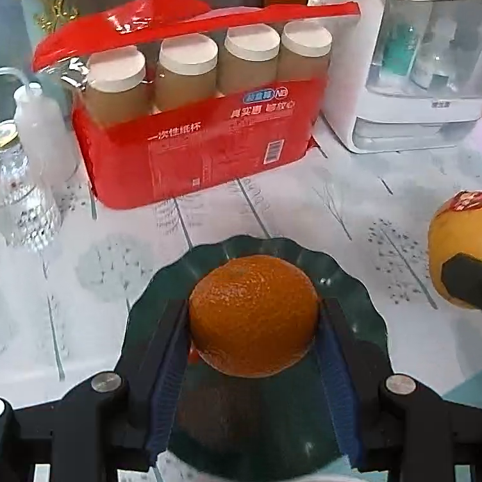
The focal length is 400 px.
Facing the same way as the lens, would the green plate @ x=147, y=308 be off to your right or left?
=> left
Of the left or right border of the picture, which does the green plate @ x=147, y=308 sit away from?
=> right
